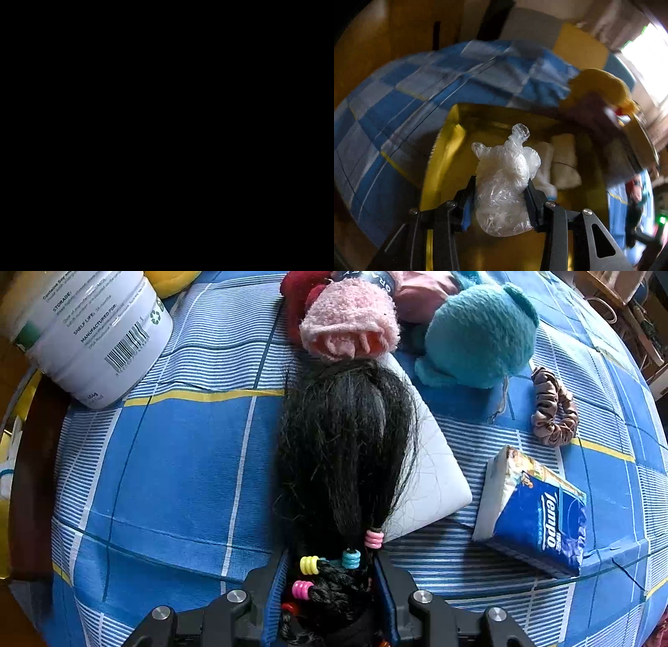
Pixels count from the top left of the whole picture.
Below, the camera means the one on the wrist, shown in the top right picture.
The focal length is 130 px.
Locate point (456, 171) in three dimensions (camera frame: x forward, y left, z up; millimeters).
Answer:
(185, 65, -40)

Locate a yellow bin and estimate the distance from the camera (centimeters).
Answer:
(443, 158), 18.0 centimeters

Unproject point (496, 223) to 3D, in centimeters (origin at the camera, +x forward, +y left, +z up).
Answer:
(8.9, 0.2, -6.2)

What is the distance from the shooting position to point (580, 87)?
24.7 centimetres

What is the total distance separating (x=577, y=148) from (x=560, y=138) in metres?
0.049

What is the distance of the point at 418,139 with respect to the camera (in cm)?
19.9

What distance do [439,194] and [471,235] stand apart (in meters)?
0.075

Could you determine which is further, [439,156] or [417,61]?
[417,61]

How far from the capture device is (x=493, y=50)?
0.471 meters

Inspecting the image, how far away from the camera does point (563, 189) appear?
20.1cm

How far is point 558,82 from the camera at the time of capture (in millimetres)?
402

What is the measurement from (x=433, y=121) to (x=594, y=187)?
336mm

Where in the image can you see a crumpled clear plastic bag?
[505, 183]

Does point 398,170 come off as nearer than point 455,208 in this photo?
No

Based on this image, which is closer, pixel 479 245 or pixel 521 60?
pixel 479 245

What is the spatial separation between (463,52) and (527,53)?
0.298m

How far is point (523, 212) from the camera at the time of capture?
94mm

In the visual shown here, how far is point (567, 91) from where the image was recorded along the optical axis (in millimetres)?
385

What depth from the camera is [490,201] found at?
0.305ft
